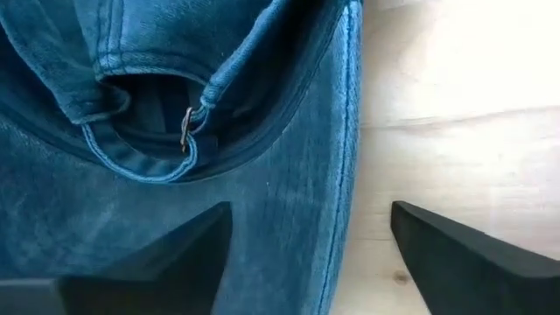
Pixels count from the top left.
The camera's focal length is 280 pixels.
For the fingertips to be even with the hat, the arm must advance 30 millimeters.
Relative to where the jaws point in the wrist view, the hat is 38 millimeters up.
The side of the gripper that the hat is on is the left.
